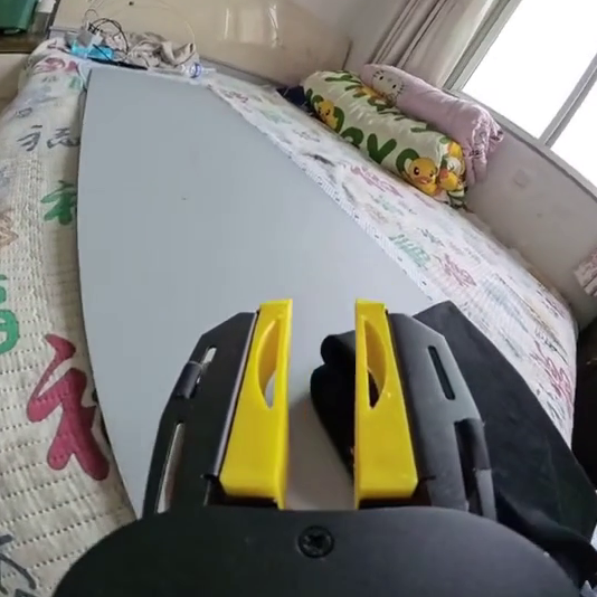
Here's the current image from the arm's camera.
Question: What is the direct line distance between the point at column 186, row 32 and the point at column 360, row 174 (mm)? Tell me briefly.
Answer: About 1738 mm, straight-line.

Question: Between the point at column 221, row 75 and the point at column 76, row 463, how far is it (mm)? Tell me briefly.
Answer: Approximately 2182 mm.

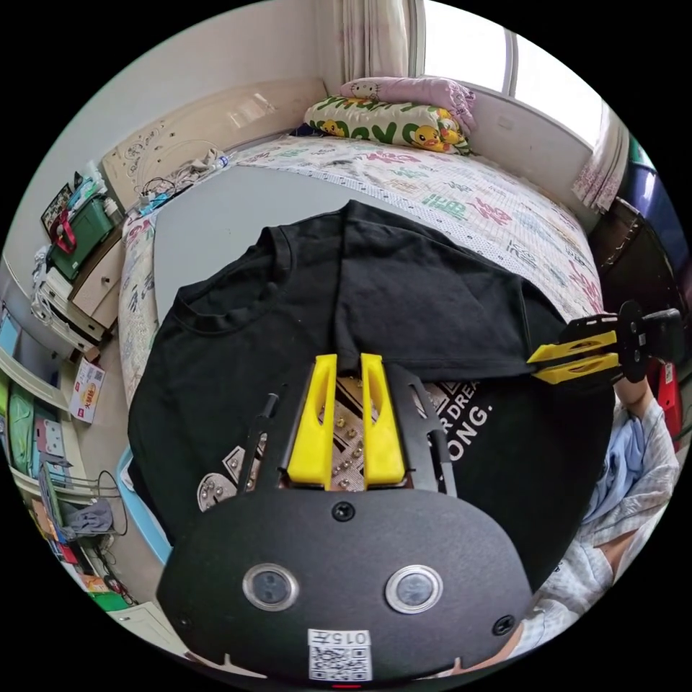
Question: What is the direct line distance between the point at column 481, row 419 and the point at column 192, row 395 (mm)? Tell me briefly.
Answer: About 358 mm, straight-line.

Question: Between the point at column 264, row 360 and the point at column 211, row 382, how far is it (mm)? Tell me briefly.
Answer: Approximately 79 mm.

